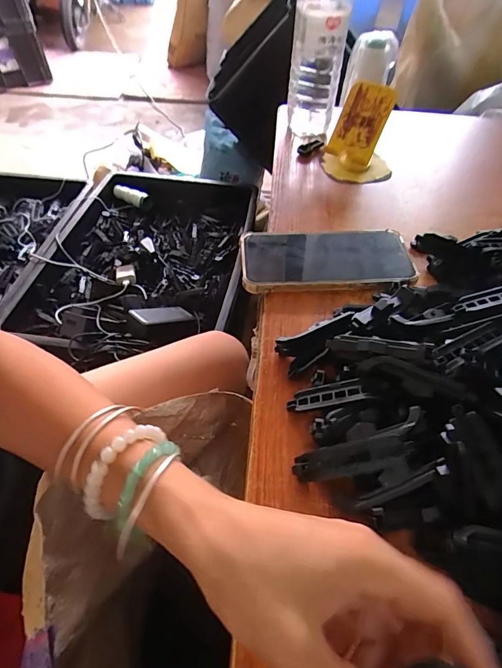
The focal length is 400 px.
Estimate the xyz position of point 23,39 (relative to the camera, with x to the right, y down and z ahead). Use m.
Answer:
(-1.231, -1.593, 2.146)

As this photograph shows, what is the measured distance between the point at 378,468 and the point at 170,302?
0.64m

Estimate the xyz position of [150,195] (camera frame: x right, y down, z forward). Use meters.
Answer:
(-0.269, -0.373, 1.065)

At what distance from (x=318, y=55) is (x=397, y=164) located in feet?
1.11

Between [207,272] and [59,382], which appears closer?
[59,382]

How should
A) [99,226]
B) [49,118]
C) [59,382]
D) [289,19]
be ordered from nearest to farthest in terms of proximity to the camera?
[59,382] → [289,19] → [99,226] → [49,118]

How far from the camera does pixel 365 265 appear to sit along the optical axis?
0.39 meters

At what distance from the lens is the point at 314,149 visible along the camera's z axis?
555 millimetres

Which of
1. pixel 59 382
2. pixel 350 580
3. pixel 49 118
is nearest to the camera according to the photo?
pixel 350 580

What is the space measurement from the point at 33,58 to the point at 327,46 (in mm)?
2452

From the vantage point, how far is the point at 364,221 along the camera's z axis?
470mm

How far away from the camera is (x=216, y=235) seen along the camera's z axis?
989 millimetres

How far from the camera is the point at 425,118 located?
2.278 feet

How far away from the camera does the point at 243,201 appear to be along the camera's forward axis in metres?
1.01

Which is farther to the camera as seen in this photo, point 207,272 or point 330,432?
point 207,272

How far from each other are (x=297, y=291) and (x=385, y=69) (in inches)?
16.21

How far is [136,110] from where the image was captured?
2149 millimetres

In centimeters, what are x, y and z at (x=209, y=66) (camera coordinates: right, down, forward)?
(-22.9, -147.8, 219.3)

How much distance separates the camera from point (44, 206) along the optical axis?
1.03m

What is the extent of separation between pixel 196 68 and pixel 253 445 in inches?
104.52

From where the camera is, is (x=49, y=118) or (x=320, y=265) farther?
(x=49, y=118)

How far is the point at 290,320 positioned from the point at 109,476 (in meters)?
0.20

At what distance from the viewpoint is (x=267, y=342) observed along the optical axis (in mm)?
341
